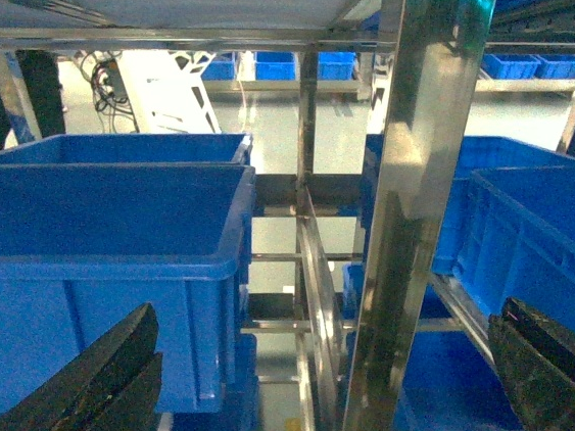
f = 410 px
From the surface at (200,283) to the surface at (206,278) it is 2.4cm.
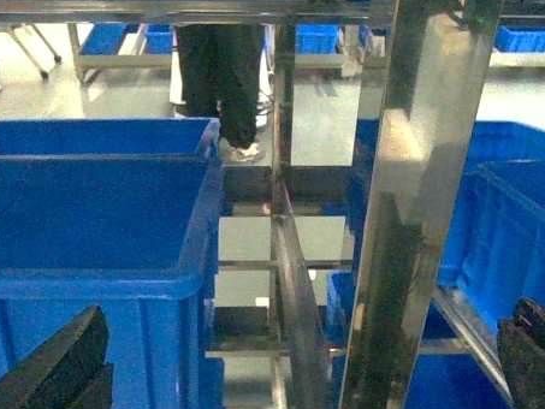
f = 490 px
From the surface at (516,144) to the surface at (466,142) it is 90.0cm.
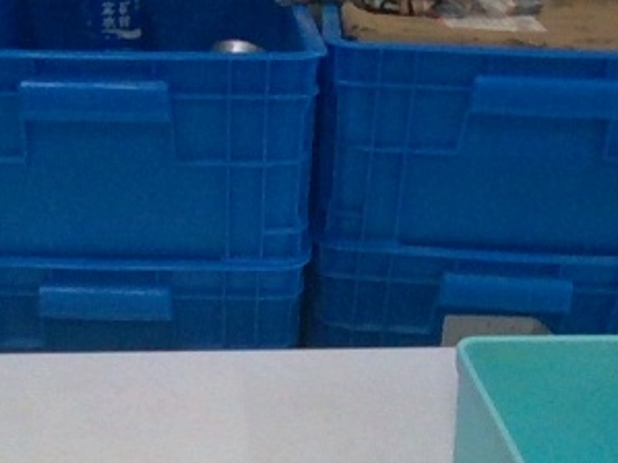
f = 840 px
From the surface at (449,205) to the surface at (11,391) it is 36.2cm.
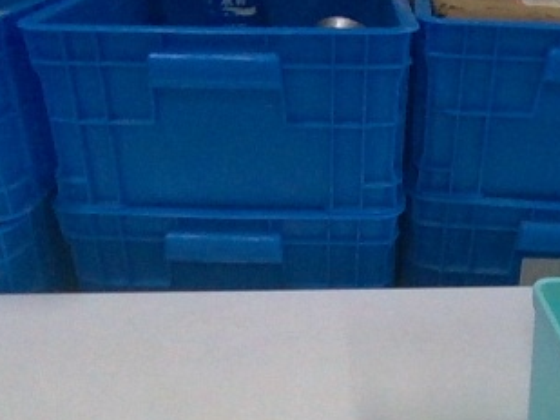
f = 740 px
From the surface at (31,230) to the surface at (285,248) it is 22.0cm.
